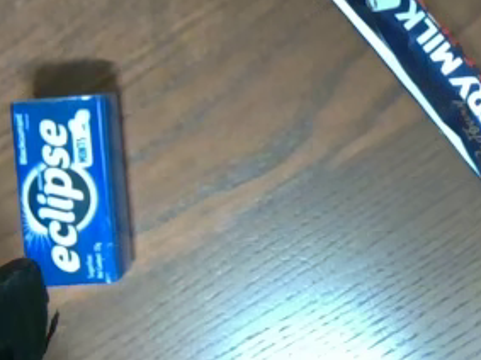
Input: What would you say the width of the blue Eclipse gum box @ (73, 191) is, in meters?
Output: 0.041 meters
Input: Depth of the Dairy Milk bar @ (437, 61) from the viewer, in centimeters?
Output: 20.9 centimeters, roughly.
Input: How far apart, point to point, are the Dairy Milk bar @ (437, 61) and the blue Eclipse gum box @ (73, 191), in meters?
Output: Roughly 0.153 meters in a straight line.
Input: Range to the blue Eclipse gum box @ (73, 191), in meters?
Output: Estimated at 0.222 meters.
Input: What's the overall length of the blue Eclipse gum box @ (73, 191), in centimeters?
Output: I'd guess 7.7 centimeters.
